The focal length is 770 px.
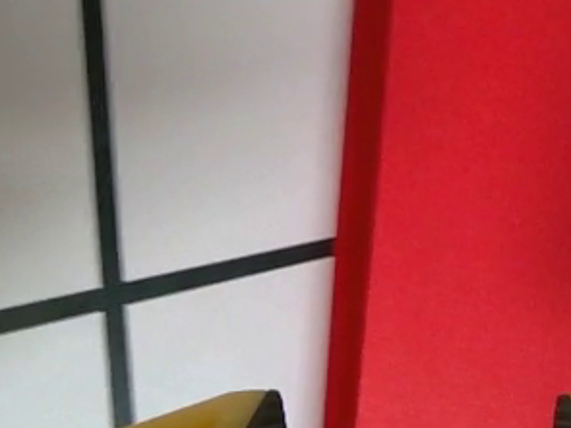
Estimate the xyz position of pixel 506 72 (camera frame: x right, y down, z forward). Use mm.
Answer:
(53, -34, 178)

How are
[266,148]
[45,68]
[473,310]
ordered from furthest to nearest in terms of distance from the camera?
[473,310] > [266,148] > [45,68]

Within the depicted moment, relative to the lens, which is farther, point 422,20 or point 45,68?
point 422,20

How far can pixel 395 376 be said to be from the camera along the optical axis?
170mm

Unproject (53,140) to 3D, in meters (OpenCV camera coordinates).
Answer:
(-0.036, -0.012, 0.126)

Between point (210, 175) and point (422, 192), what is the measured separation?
0.169 ft

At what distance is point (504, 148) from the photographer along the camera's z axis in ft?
0.593

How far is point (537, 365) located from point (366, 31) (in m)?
0.100

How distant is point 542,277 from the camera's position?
0.193m

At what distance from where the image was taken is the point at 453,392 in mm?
181

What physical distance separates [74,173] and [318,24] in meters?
0.055

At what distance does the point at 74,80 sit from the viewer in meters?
0.127

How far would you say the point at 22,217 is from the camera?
0.411ft

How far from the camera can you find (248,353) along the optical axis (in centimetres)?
15.2

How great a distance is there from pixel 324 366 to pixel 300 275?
0.021m

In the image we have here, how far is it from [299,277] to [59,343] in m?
0.047

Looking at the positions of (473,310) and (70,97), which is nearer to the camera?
(70,97)

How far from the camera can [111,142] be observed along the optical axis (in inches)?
5.18

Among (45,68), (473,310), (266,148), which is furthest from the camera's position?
(473,310)

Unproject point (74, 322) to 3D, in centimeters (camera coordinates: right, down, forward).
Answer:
(-3.3, 1.7, 13.2)

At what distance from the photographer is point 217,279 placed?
14.6 centimetres

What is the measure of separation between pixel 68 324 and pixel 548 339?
12.4 cm
